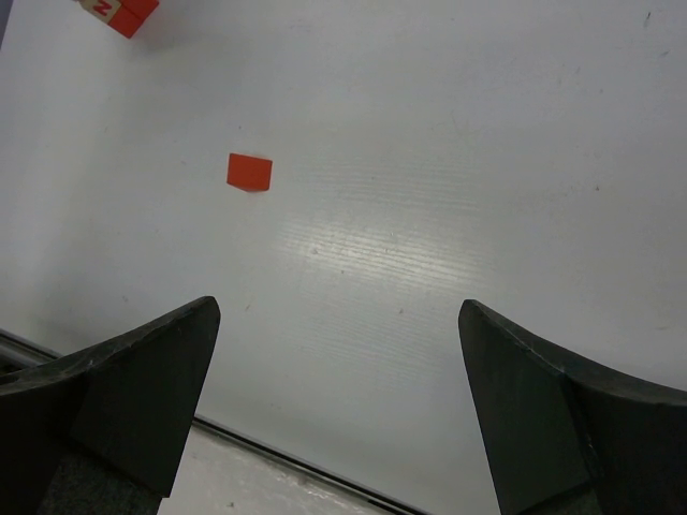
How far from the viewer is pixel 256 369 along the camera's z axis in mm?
372

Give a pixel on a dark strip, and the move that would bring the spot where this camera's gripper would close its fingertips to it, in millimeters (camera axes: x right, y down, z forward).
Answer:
(300, 462), offset (-38, 153, 196)

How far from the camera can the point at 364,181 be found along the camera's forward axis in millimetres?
352

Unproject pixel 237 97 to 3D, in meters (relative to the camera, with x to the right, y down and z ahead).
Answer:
(-0.116, -0.159, 0.422)

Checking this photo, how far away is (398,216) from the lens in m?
0.336

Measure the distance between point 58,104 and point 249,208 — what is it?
0.363 meters

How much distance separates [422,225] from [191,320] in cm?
22.9

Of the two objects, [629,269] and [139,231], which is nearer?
[629,269]

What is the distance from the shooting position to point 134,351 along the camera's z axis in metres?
0.095

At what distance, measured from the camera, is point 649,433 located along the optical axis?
53 mm

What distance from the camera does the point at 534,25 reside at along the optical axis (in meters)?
0.312

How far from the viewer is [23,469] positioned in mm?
64

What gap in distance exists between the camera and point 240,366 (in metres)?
0.379

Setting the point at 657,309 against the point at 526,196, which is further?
the point at 526,196

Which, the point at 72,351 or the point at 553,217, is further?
the point at 72,351

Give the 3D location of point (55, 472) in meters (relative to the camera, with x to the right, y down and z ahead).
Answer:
(-0.050, 0.037, 0.070)

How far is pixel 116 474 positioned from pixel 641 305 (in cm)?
29.0

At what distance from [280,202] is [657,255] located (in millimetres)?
289
